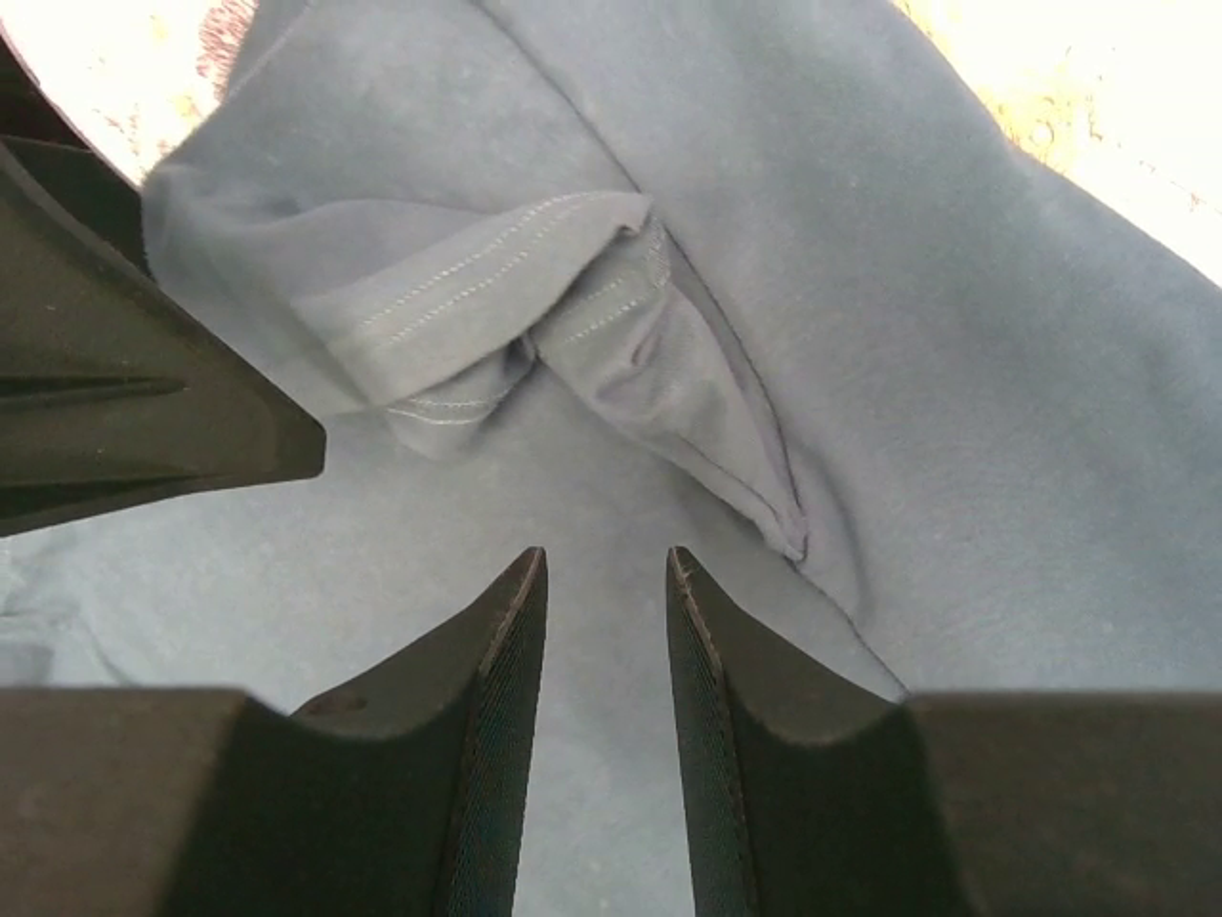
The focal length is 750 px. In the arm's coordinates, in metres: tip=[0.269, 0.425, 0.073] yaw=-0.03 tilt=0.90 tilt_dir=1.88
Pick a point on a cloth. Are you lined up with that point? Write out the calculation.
Cloth: pixel (617, 281)
Where the gripper would land if it went straight down: (688, 530)
Error right in the picture ≈ -0.006 m
Error up in the picture ≈ 0.060 m
Picture right, in the arm's axes = (cos(yaw), sin(yaw)) = (cos(-0.03), sin(-0.03)) = (1.000, -0.030)
Picture up, in the arm's axes = (-sin(yaw), cos(yaw)) = (0.030, 1.000)
Move = error right × picture right + error up × picture up = -0.006 × (1.000, -0.030) + 0.060 × (0.030, 1.000) = (-0.004, 0.060) m
Target = tip + move = (0.269, 0.425) + (-0.004, 0.060) = (0.265, 0.485) m
Length of the move = √((-0.004)² + 0.060²) = 0.060 m
Lined up (within 0.02 m)? 0.060 ≥ 0.02, so no
